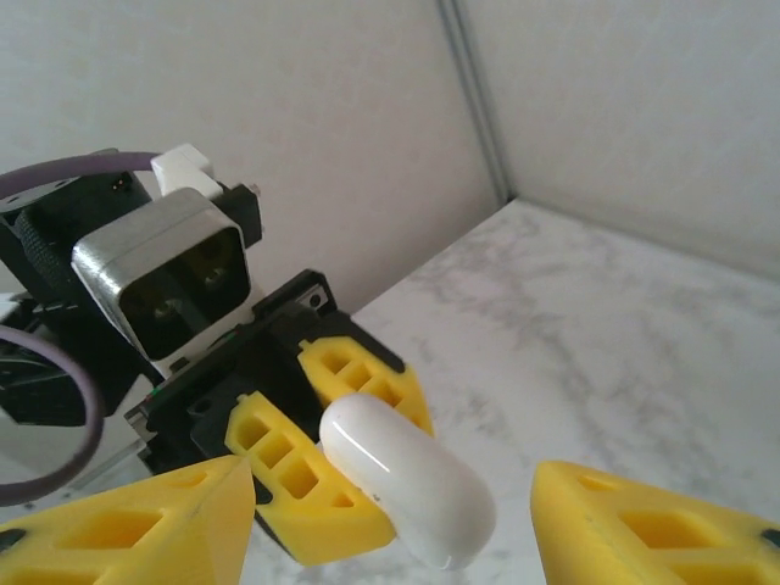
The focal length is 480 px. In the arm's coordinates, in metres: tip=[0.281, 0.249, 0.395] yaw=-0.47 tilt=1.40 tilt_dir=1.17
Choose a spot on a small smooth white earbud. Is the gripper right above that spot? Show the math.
Small smooth white earbud: pixel (436, 502)
Where the gripper would land: below the image
Offset right in the image ≈ -0.003 m
Offset up in the image ≈ 0.013 m
Image right, in the arm's axes = (cos(yaw), sin(yaw)) = (cos(-0.47), sin(-0.47)) = (0.892, -0.453)
Image up, in the arm's axes = (-sin(yaw), cos(yaw)) = (0.453, 0.892)
Move = offset right · image right + offset up · image up = -0.003 · (0.892, -0.453) + 0.013 · (0.453, 0.892) = (0.003, 0.013) m
Goal = tip + move = (0.281, 0.249) + (0.003, 0.013) = (0.284, 0.262) m
Length of the move = √(0.003² + 0.013²) = 0.013 m
Lined up (within 0.02 m)? 0.013 < 0.02, so yes
